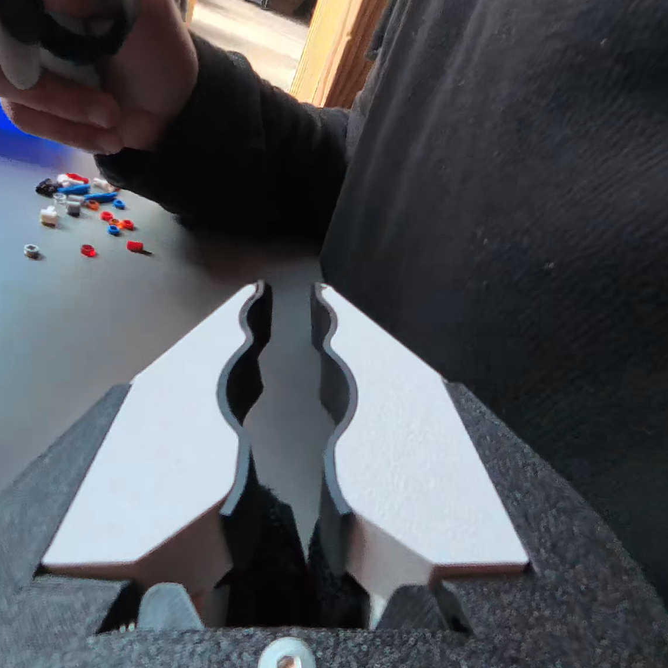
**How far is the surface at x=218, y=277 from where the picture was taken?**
30.8 centimeters.

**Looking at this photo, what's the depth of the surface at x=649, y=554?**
13.2 centimeters.

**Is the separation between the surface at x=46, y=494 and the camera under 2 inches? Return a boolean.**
False

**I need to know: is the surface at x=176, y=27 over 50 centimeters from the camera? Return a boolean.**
False

